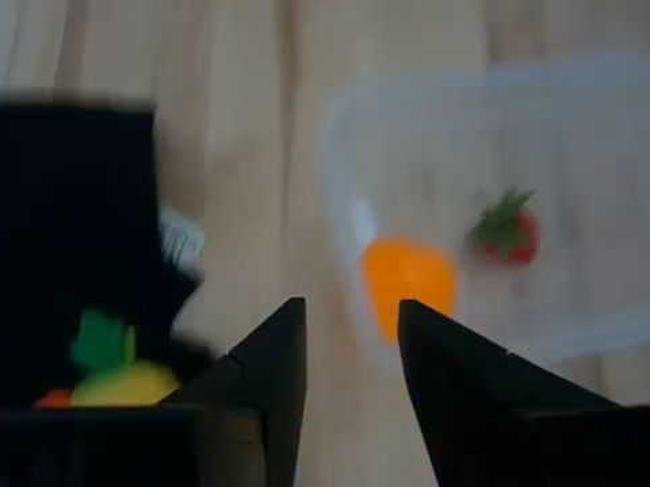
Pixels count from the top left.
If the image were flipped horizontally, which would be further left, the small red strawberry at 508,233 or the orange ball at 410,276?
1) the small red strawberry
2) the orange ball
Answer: 1
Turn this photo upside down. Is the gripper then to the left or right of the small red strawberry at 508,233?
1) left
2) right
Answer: 2
